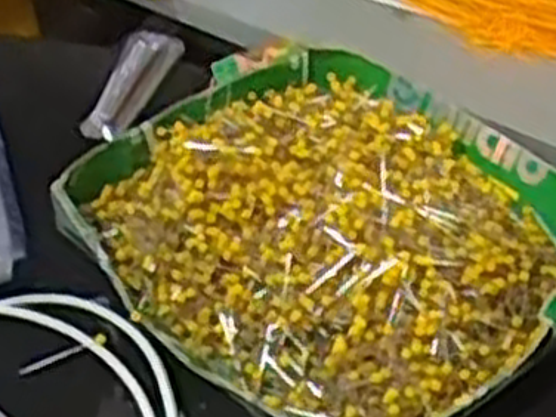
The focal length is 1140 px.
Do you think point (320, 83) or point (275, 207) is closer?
point (275, 207)

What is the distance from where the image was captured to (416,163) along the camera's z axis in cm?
62.0

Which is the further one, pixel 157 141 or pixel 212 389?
pixel 157 141

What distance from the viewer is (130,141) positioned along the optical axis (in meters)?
0.67

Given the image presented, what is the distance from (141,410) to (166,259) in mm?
82

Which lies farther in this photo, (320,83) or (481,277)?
(320,83)

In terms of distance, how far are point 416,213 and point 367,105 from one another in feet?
0.36

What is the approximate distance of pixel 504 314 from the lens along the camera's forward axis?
22.24 inches

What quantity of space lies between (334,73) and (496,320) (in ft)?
0.67

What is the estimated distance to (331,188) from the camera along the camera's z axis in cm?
59.4

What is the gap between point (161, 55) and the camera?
31.97 inches

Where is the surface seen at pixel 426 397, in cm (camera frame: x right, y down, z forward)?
(7.0, 8.9, 53.7)

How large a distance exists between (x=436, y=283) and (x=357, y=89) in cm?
16.9

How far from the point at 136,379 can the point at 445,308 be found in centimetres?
15.8

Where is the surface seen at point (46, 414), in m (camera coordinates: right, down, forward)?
(-0.114, 0.102, 0.571)

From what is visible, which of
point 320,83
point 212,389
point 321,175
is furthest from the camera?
point 320,83

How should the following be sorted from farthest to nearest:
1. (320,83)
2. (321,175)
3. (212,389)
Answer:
(320,83)
(321,175)
(212,389)

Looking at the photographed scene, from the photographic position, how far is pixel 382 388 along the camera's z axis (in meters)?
0.54

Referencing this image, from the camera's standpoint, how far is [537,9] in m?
0.73

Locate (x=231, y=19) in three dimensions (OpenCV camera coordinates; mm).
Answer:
(-33, -134, 813)

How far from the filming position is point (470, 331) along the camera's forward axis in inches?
21.90

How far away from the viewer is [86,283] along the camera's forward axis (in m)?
0.61

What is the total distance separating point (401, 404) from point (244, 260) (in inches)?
4.38
